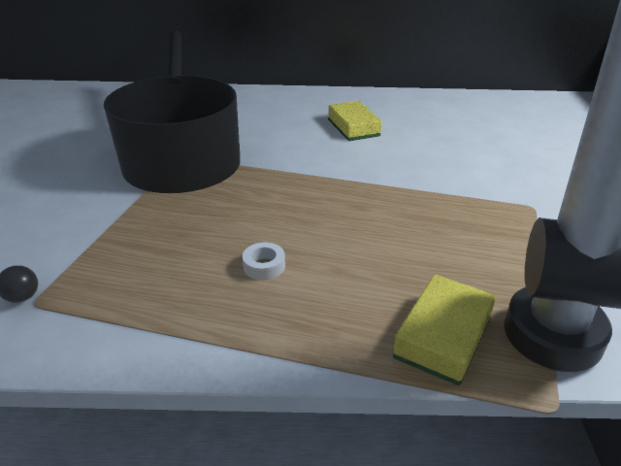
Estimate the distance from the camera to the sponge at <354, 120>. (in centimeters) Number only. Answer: 98
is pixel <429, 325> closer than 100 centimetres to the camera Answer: Yes
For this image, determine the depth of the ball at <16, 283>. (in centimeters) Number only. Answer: 61
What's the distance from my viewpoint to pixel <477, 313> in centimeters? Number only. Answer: 57
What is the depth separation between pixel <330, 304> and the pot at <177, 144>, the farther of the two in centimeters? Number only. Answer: 15
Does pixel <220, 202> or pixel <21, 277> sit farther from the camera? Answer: pixel <220, 202>
